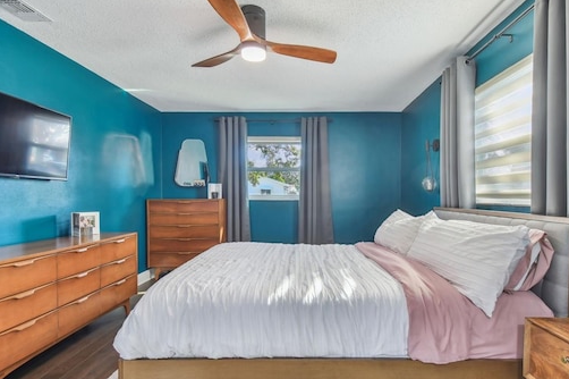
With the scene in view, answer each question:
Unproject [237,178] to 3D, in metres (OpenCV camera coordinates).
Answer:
(-0.69, -0.16, 4.69)

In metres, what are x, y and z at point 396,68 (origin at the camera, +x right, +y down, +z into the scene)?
(1.12, -1.20, 3.01)

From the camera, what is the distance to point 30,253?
6.59 feet

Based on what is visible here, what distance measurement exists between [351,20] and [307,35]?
0.38m

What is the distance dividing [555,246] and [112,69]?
3856 millimetres

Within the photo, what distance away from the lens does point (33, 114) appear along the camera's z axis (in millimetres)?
2502

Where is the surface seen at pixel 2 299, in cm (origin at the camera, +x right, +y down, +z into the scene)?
(-156, 61, 181)

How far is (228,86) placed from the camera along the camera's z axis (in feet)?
12.0

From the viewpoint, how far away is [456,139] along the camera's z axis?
103 inches

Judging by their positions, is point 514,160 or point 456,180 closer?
point 514,160

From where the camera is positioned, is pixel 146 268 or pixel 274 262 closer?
pixel 274 262

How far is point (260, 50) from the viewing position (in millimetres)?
2099

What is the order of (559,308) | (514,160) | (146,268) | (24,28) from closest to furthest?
(559,308) < (514,160) < (24,28) < (146,268)

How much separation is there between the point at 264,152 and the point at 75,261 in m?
3.05

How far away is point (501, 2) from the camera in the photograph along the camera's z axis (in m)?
1.94

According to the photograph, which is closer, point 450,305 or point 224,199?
point 450,305

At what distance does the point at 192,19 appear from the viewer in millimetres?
2271

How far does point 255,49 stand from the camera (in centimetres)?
209

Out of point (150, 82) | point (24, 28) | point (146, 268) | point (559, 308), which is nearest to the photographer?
point (559, 308)

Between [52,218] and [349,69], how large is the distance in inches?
120

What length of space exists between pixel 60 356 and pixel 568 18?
372cm

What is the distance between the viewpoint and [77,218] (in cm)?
285

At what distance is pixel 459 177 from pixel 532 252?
119 cm
